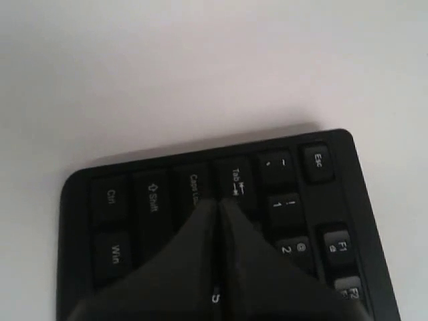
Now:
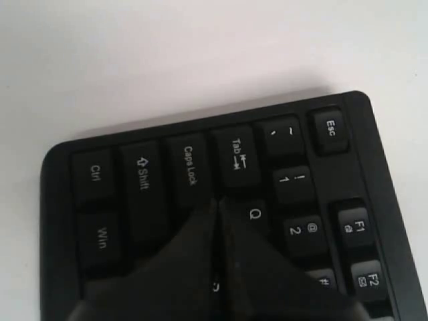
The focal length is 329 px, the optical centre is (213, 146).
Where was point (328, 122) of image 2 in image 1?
[316, 155]
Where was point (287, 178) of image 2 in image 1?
[280, 204]
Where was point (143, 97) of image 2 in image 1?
[153, 128]
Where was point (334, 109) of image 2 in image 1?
[321, 144]
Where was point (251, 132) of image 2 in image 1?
[248, 162]
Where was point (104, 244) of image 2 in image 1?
[117, 260]
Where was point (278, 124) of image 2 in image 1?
[272, 156]
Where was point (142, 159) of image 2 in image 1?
[153, 185]
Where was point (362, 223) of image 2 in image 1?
[344, 243]
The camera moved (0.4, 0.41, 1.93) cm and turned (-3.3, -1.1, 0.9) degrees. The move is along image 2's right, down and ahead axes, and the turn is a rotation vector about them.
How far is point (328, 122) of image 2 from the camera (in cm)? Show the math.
In image 1: (316, 155)
Lens distortion: small
Corrected for the turn = (316, 155) rotated by (3.3, 1.1, -0.9) degrees = (323, 134)
Shift in y = 134 - 122 = 12 px
Pixels from centre = 134 - 146 = -12 px
Depth = (focal length * move down - pixels from centre * move ahead) / shift = (329 * 0.41 - (-12) * 1.93) / 12 = (134.89 - (-23.16)) / 12 = 158.05 / 12 = 13.2 cm
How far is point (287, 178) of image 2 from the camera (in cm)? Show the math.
In image 1: (280, 204)
Lens distortion: small
Corrected for the turn = (280, 204) rotated by (3.3, 1.1, -0.9) degrees = (287, 184)
Shift in y = 184 - 178 = 6 px, too small to triangulate
Depth by eye: about 12.7 cm
